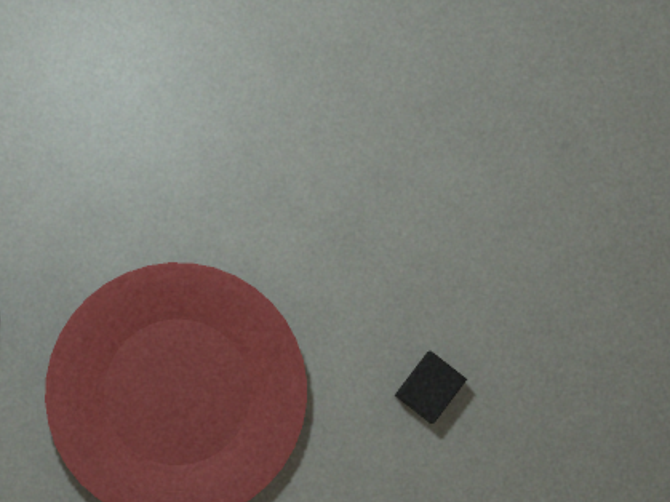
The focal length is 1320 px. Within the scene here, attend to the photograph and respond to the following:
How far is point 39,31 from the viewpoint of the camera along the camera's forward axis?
98.3 centimetres

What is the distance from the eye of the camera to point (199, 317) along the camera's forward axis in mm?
963

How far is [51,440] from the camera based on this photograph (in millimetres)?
948

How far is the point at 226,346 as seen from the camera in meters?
0.96

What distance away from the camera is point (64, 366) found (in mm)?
941

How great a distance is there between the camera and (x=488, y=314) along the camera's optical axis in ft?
3.24

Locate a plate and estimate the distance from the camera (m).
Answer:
(176, 392), 0.957 m

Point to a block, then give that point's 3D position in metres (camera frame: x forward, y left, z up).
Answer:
(430, 387), at (0.959, -0.070, -0.099)
